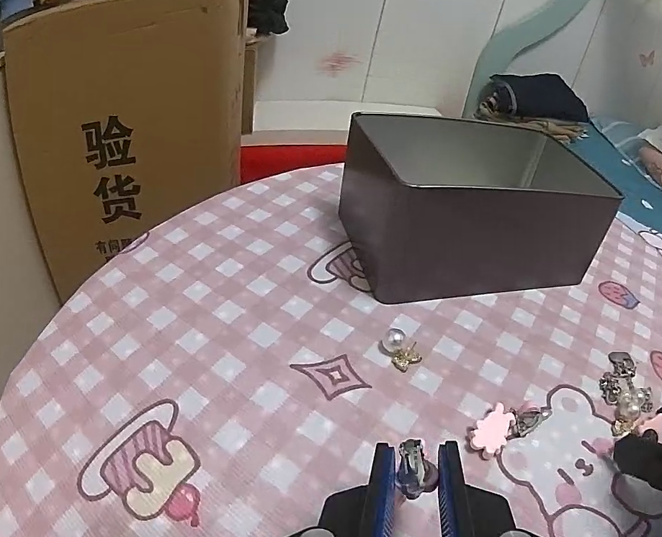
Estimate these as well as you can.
Q1. What margin of depth does the brown cardboard box @ 123,137 have over the open dark grey metal tin @ 476,230? [inches]
A1. 21.1

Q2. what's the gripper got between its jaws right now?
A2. It has a small metallic clip-like piece between its jaws.

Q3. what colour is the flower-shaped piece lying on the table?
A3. The flower-shaped piece is pink.

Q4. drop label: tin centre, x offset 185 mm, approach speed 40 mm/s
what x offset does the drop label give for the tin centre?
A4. 185 mm

Q5. What is the distance between the camera and the pink checked cartoon tablecloth @ 245,338? [inches]
A5. 8.0

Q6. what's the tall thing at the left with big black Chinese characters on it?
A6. It's a brown cardboard box.

Q7. Which of the point at 471,497 or the point at 339,202 is the shorter distance from the camera?
A7. point at 471,497

